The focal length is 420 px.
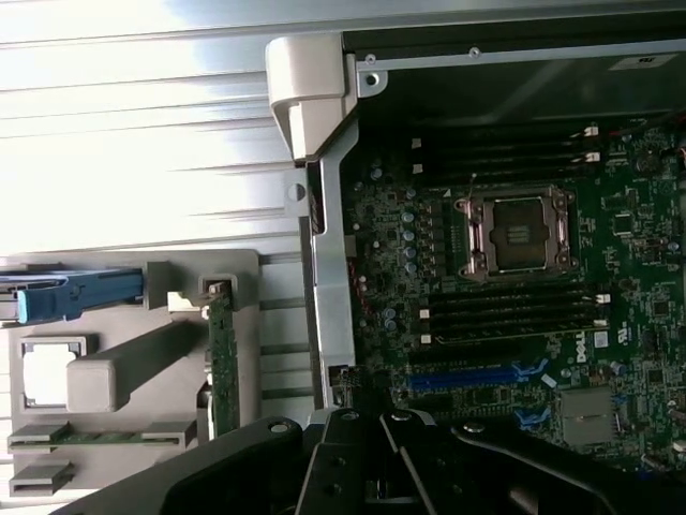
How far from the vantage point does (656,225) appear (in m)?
0.353

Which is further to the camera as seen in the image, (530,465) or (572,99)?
(572,99)

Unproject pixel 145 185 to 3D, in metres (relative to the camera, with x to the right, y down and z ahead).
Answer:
(-0.172, -0.068, 0.367)

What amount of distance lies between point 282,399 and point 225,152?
0.727 feet

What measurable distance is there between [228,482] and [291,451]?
1.6 cm

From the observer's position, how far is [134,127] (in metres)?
0.365

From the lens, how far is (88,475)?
1.204 ft

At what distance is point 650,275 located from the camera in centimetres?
35.5

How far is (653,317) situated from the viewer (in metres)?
0.356

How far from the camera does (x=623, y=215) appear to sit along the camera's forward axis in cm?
35.2

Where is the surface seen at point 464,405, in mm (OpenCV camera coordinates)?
(104, 120, 356)

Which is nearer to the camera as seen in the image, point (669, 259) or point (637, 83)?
point (637, 83)

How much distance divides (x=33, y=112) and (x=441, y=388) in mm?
425

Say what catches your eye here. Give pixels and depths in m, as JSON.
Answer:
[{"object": "gpu", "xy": [222, 361], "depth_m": 0.305}]

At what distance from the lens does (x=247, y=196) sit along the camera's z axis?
0.367m

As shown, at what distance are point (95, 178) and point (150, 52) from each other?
0.393 feet

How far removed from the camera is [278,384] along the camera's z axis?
0.372 meters

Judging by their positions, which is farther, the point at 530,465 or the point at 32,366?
the point at 32,366
